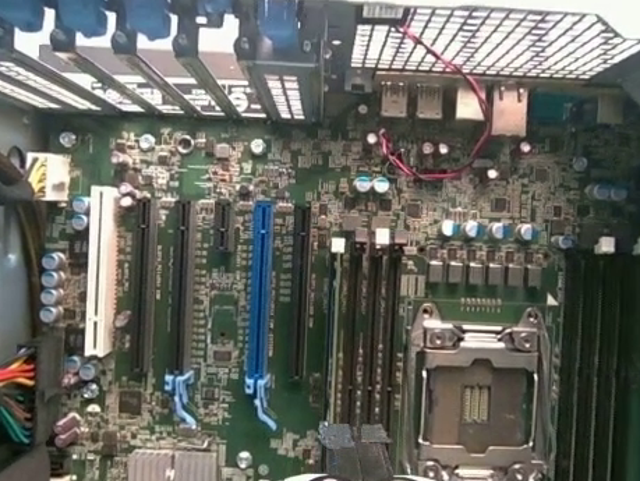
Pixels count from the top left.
If you measured straight from the surface at [163, 286] to the thin strip at [333, 335] with a ruler, what would you get? about 9.6 centimetres
Camera distance of the socket at [476, 396]? about 29.1 centimetres
how about the surface at [481, 165], is it farther than 10 centimetres from the camera yes
So how far away from us is the thin strip at [333, 335] in this picture? about 26.2 centimetres
Give the depth of the surface at [628, 246] relative to the camera. about 27.8 centimetres
Taking depth into account, what's the distance between the socket at [476, 396] and the surface at [413, 328]? about 5.0 centimetres
Estimate depth: the surface at [413, 328]. about 29.0 centimetres
What's the camera's distance to the surface at [148, 211]? about 28.0 centimetres
